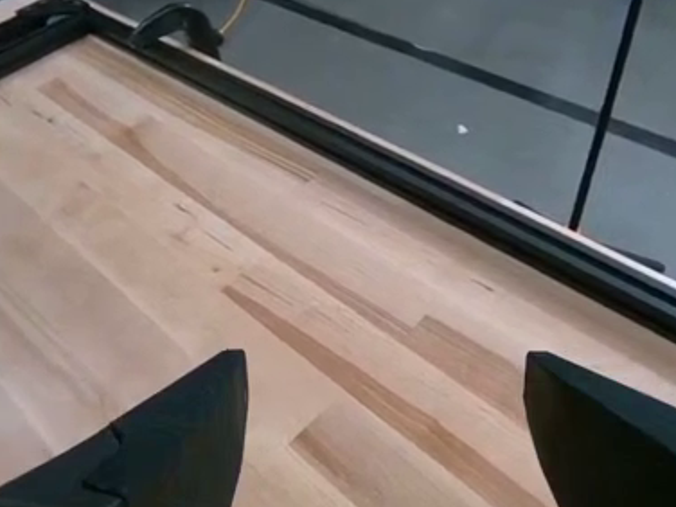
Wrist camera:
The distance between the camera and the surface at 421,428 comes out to 1.0 feet.
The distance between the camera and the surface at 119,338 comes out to 1.2 feet.
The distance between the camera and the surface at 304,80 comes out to 7.4 feet.
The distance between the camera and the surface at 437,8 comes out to 8.3 feet.
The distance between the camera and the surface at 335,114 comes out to 6.8 feet.
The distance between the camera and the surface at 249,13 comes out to 8.8 feet.
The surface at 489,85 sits 6.9 feet from the camera.
